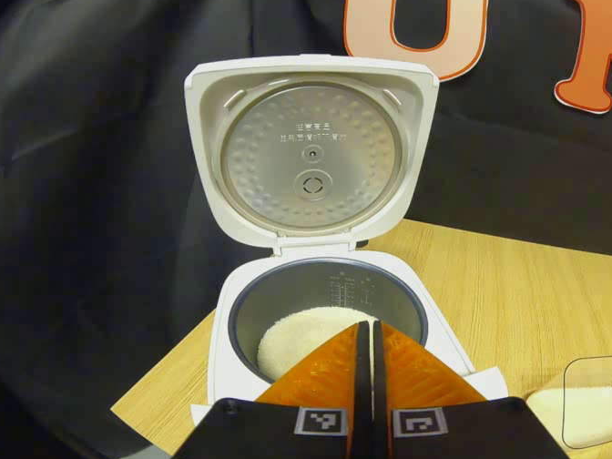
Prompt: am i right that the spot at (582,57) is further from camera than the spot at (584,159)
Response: no

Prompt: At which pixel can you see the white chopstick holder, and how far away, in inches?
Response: no white chopstick holder in this image

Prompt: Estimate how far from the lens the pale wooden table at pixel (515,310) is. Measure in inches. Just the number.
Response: 15.7

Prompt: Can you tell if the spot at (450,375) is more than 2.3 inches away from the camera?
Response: yes

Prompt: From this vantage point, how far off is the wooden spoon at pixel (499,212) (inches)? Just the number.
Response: wooden spoon not visible

